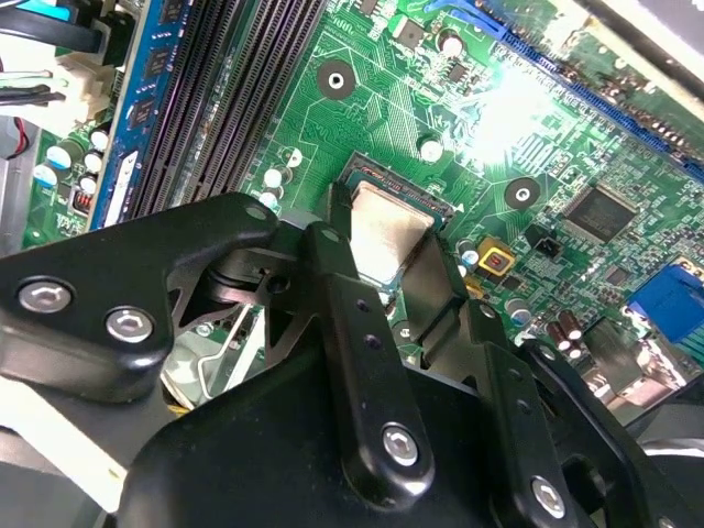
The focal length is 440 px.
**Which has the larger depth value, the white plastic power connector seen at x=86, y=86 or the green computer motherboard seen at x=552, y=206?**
the green computer motherboard

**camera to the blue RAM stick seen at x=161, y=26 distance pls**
10.7 centimetres

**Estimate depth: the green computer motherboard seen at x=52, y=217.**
16.6 centimetres

